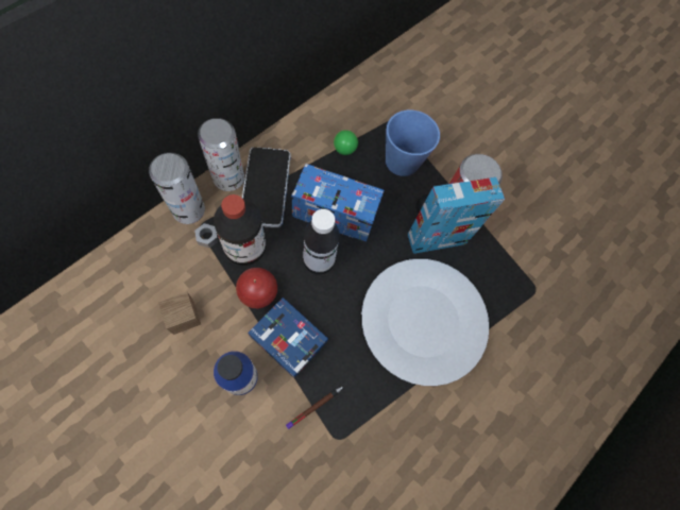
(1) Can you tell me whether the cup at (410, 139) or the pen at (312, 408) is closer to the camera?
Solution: The pen
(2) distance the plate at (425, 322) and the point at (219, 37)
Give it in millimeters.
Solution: 699 millimeters
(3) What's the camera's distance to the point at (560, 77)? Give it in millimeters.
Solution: 943 millimeters
